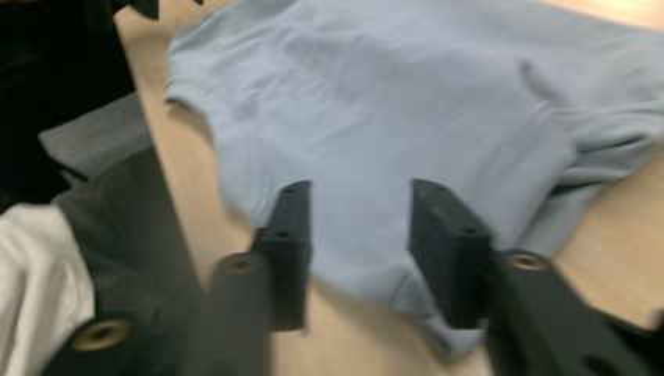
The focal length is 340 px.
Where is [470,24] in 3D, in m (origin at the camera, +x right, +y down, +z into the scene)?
(0.106, -0.125, 0.258)

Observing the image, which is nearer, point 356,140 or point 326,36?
point 356,140

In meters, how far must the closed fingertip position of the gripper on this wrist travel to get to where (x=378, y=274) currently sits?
0.045

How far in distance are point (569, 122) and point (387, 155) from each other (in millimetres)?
92

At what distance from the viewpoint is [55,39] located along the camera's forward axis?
1.250 meters

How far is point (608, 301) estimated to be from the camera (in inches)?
4.77

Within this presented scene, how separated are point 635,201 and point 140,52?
1.451 feet

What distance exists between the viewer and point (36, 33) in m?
1.220

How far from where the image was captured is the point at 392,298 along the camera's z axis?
0.135 meters

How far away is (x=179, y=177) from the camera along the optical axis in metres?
0.218

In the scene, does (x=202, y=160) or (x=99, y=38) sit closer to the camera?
(x=202, y=160)

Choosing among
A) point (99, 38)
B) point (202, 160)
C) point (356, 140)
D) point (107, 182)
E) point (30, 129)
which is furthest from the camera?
point (30, 129)

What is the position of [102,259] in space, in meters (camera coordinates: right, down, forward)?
(-0.204, 0.064, 0.301)

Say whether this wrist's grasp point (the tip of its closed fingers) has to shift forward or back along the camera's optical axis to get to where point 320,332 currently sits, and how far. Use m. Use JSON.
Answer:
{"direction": "forward", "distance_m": 0.023}

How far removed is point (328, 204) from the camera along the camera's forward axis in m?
0.176

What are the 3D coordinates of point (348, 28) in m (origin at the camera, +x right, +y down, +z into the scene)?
(0.015, -0.136, 0.292)

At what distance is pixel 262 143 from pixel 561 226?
0.167m

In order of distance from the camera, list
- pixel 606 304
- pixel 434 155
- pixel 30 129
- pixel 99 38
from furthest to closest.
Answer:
pixel 30 129 → pixel 99 38 → pixel 434 155 → pixel 606 304

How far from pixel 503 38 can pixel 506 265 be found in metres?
0.226

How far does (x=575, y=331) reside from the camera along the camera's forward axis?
5.0 centimetres

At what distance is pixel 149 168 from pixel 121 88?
134.8 centimetres

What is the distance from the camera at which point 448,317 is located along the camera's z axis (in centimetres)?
7.7

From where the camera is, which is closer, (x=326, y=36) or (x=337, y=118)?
(x=337, y=118)

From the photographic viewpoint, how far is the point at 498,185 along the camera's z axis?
13.8 cm

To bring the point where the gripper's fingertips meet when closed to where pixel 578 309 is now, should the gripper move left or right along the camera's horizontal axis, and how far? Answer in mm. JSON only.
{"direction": "right", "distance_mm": 31}

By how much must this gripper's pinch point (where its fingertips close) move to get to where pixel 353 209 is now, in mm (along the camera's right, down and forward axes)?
(2, 4, 58)

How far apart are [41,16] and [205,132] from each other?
4.742 ft
